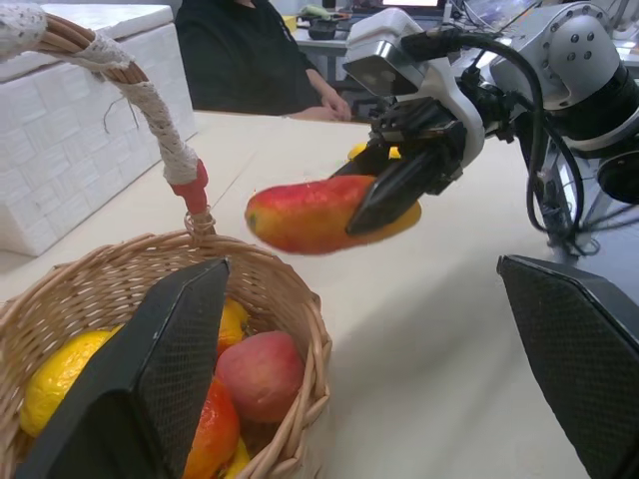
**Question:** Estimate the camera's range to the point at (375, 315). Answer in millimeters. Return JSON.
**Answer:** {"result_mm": 358}

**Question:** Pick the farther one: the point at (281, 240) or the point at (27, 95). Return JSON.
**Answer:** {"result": "point at (27, 95)"}

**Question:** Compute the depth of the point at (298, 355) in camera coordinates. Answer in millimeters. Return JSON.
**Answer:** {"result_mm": 244}

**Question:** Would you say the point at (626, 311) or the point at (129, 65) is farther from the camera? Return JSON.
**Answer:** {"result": "point at (129, 65)"}

